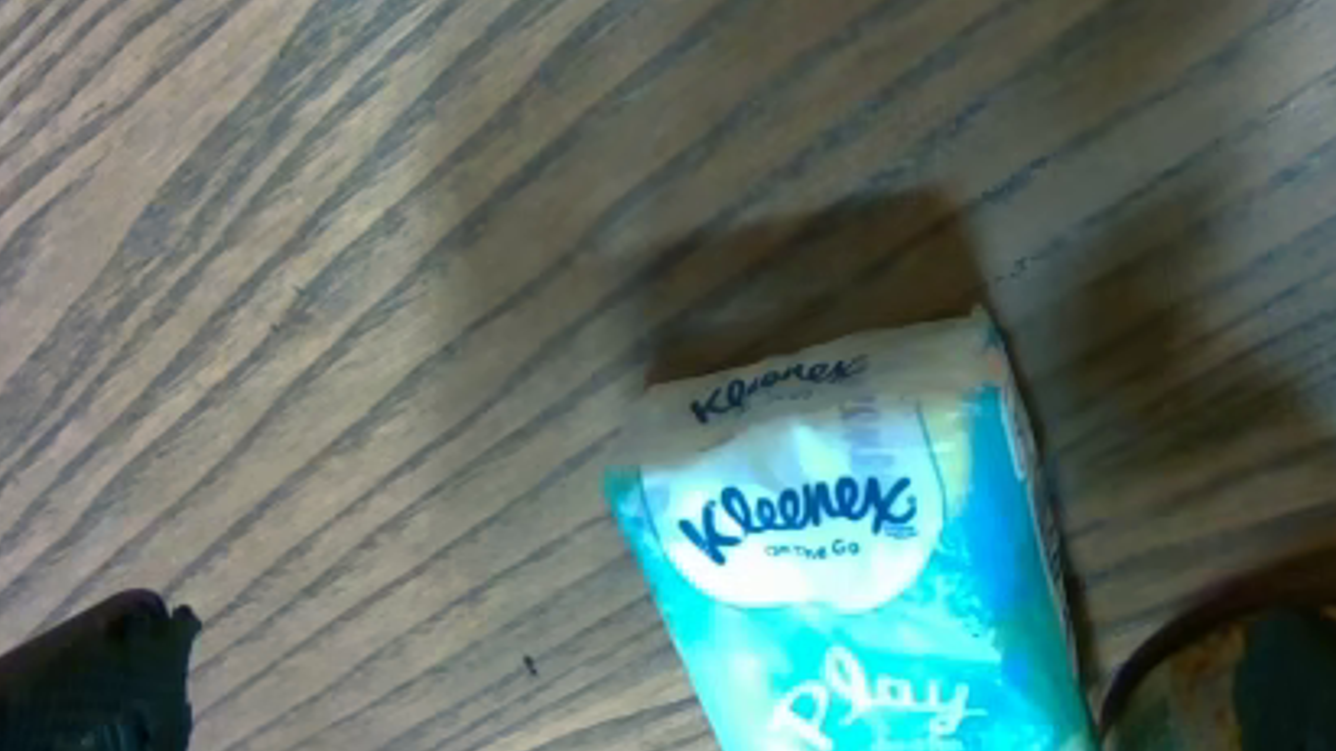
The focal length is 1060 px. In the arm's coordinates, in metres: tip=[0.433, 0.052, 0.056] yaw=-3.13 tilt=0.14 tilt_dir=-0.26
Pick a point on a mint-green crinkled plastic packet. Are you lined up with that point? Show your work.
Mint-green crinkled plastic packet: at (824, 482)
Where the gripper would land: (778, 436)
Offset right in the picture ≈ 0.006 m
Offset up in the picture ≈ -0.005 m
Picture right, in the arm's axes = (cos(yaw), sin(yaw)) = (cos(-3.13), sin(-3.13)) = (-1.000, -0.012)
Picture up, in the arm's axes = (-sin(yaw), cos(yaw)) = (0.012, -1.000)
Move = offset right × picture right + offset up × picture up = 0.006 × (-1.000, -0.012) + (-0.005) × (0.012, -1.000) = (-0.006, 0.005) m
Goal = tip + move = (0.433, 0.052) + (-0.006, 0.005) = (0.427, 0.057) m
Distance to move = √((-0.006)² + 0.005²) = 0.008 m
Lined up (within 0.02 m)? 0.008 < 0.02, so yes
